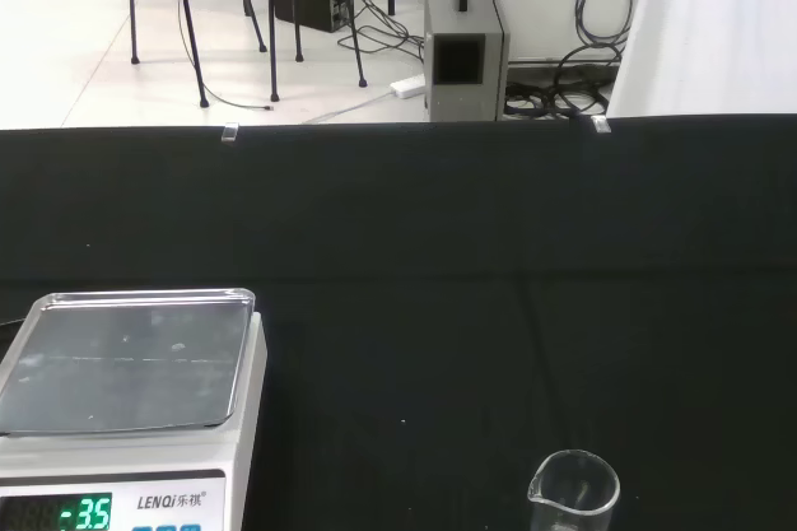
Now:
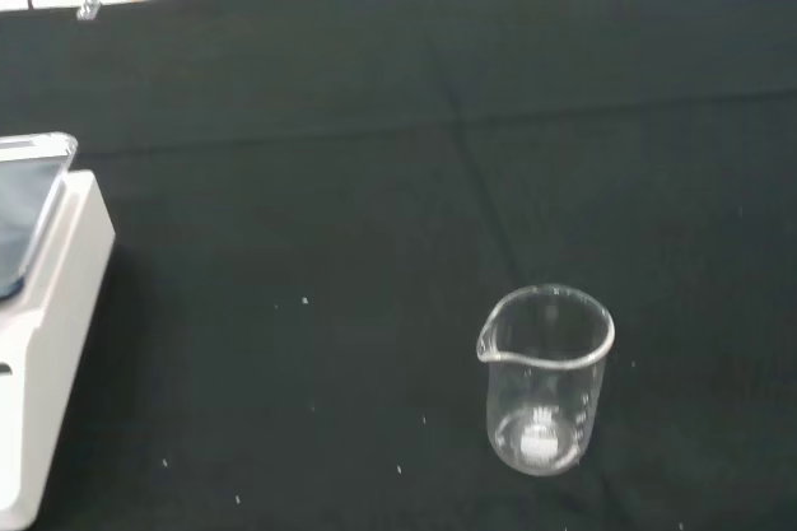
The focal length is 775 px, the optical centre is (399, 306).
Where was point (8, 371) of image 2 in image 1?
[222, 475]
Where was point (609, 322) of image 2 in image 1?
[616, 485]
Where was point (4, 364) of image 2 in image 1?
[220, 470]
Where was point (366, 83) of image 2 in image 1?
[452, 230]
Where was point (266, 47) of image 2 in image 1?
[375, 188]
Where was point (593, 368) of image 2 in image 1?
[604, 513]
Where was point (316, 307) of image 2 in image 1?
[412, 428]
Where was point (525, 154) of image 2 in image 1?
[573, 309]
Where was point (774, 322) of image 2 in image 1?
[744, 475]
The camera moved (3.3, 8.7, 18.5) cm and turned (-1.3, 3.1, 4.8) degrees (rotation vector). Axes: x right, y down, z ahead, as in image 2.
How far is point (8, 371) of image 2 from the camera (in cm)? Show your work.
Match in image 1: (222, 475)
Lens distortion: small
With the camera's turn undone = (222, 475) rotated by (1.3, -3.1, -4.8) degrees = (193, 475)
Disparity in x = 193 − 8 = 185 px
Pixels from centre = 193 − 399 = -206 px
Depth = (focal length × move right − pixels from centre × move ahead) ÷ disparity = (775 × 3.3 − (-206) × 18.5) ÷ 185 = (2557.5 − (-3811)) ÷ 185 = 6368.5 ÷ 185 = 34.4 cm
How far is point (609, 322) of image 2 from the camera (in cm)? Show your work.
Match in image 1: (616, 485)
Lens distortion: small
With the camera's turn undone = (616, 485) rotated by (1.3, -3.1, -4.8) degrees = (584, 448)
Disparity in y = 448 − 322 = 126 px
Pixels from centre = 448 − 306 = 142 px
Depth = (focal length × move down − pixels from centre × move ahead) ÷ disparity = (775 × 8.7 − 142 × 18.5) ÷ 126 = (6742.5 − 2627) ÷ 126 = 4115.5 ÷ 126 = 32.7 cm
